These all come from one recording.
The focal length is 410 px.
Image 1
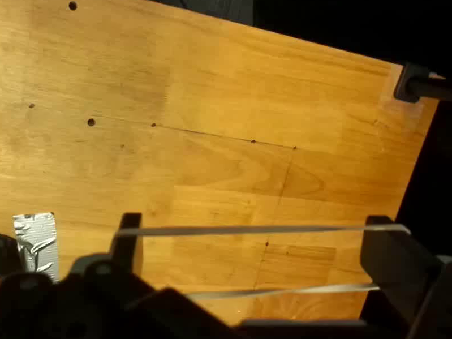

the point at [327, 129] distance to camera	24.0 inches
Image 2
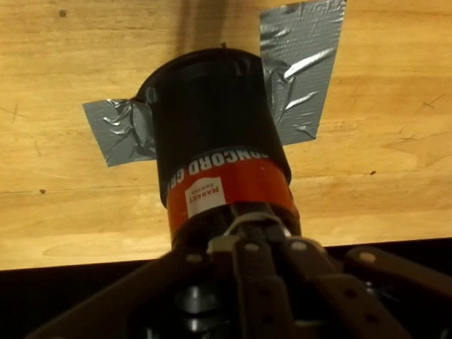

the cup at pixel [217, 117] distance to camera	8.9 inches
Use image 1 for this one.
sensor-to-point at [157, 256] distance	22.7 inches
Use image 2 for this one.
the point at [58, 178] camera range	12.7 inches
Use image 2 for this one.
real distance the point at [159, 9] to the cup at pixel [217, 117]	2.6 inches
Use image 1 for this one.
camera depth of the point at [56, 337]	4.2 inches
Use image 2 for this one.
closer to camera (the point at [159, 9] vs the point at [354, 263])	the point at [354, 263]
